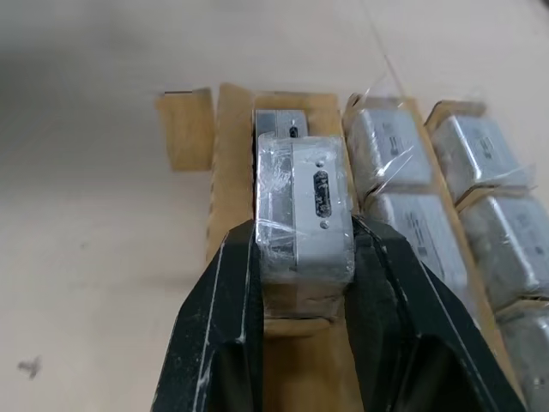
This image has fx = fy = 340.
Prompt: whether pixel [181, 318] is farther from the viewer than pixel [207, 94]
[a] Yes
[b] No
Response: [b] No

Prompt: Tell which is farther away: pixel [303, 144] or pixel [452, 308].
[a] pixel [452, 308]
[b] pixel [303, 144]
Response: [b] pixel [303, 144]

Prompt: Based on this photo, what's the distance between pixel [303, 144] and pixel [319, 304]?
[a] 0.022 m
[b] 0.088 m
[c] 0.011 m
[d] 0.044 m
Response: [d] 0.044 m

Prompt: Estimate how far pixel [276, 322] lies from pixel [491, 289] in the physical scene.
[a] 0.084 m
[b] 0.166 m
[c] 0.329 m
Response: [a] 0.084 m

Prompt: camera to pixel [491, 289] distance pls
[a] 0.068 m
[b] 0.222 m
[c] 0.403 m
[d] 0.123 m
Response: [d] 0.123 m

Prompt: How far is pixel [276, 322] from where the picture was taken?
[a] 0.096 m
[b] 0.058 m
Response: [a] 0.096 m

